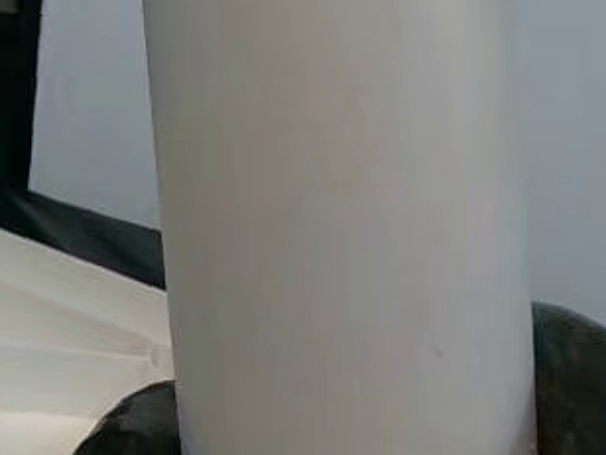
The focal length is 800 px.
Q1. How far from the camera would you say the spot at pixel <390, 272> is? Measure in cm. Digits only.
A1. 6.5

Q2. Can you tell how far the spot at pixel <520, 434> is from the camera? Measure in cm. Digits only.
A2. 7.1

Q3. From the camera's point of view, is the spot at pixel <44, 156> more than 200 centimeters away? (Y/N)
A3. N

